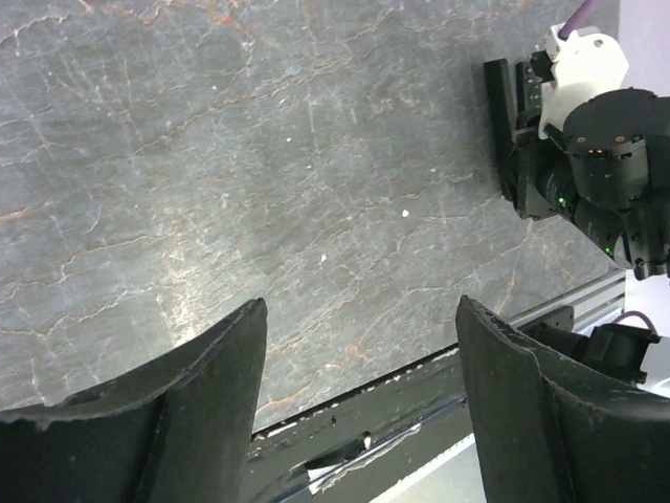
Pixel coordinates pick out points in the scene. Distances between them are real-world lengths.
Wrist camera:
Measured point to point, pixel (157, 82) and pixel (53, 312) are 6 inches apart.
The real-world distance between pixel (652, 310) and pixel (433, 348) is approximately 20 inches.
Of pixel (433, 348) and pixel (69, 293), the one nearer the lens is pixel (69, 293).
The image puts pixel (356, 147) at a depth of 15 inches.
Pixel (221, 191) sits 12 inches from the camera.
